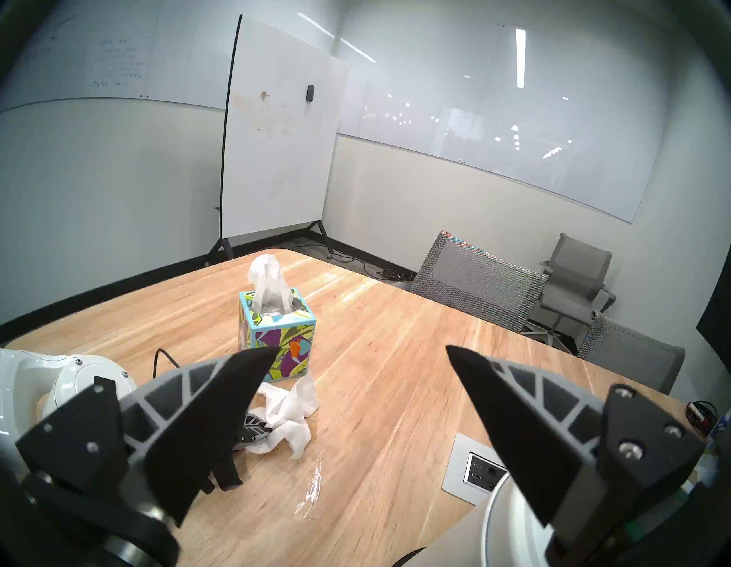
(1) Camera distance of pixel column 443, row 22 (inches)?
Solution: 77.4 in
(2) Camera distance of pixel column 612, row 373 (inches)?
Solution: 29.4 in
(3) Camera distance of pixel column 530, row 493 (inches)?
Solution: 2.4 in
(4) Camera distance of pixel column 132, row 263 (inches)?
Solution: 66.3 in
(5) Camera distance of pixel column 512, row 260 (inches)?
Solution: 89.9 in
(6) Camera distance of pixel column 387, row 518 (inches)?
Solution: 12.7 in
